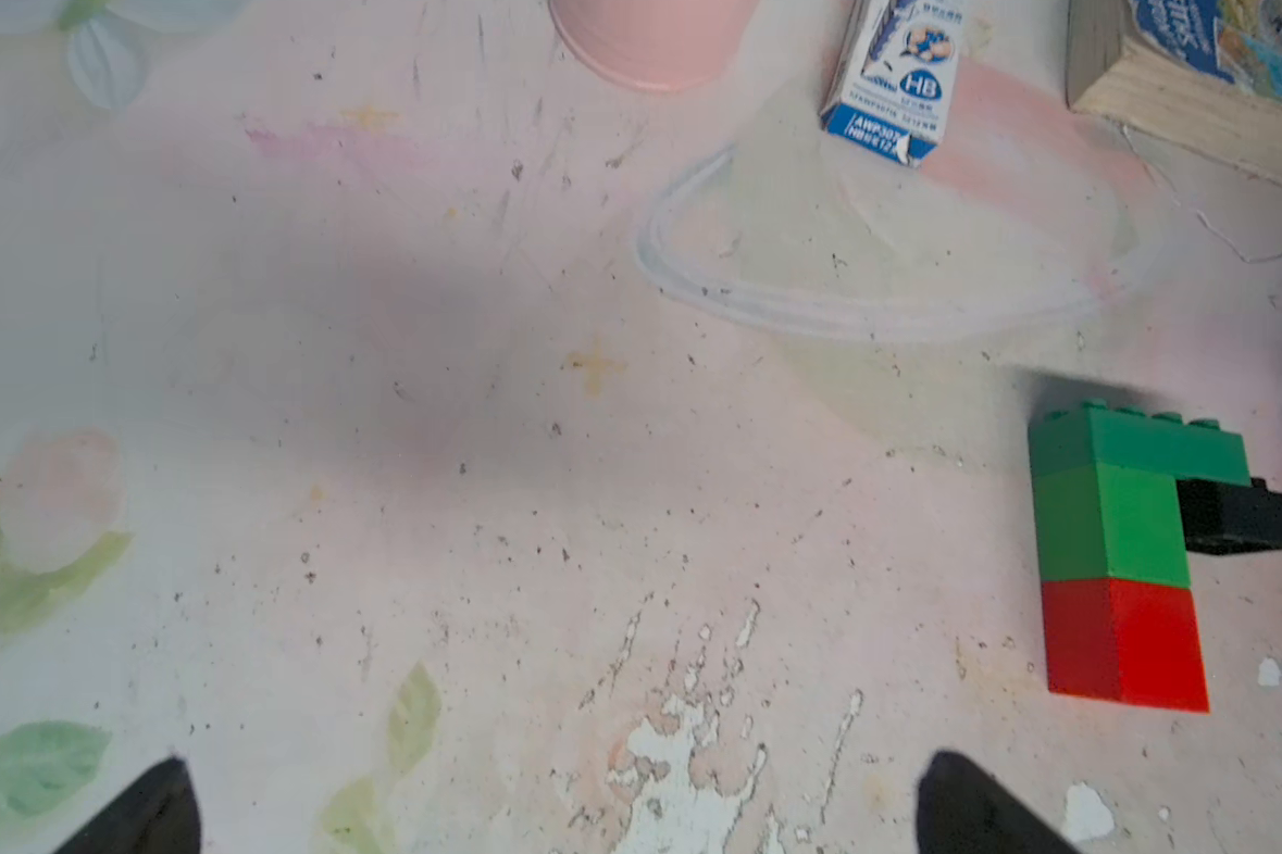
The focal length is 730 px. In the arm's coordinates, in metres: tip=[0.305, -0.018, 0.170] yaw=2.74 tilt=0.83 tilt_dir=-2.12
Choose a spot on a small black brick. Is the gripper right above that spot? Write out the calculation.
Small black brick: pixel (1237, 519)
Spot straight below the gripper: (481, 684)
Error right in the picture ≈ 0.277 m
Error up in the picture ≈ 0.051 m
Picture right, in the arm's axes = (cos(yaw), sin(yaw)) = (cos(2.74), sin(2.74)) = (-0.920, 0.391)
Picture up, in the arm's axes = (-sin(yaw), cos(yaw)) = (-0.391, -0.920)
Move = error right · picture right + error up · picture up = 0.277 · (-0.920, 0.391) + 0.051 · (-0.391, -0.920) = (-0.275, 0.061) m
New position = tip + move = (0.305, -0.018) + (-0.275, 0.061) = (0.030, 0.043) m
Distance to move = √((-0.275)² + 0.061²) = 0.282 m
Lined up (within 0.02 m)? 0.282 ≥ 0.02, so no
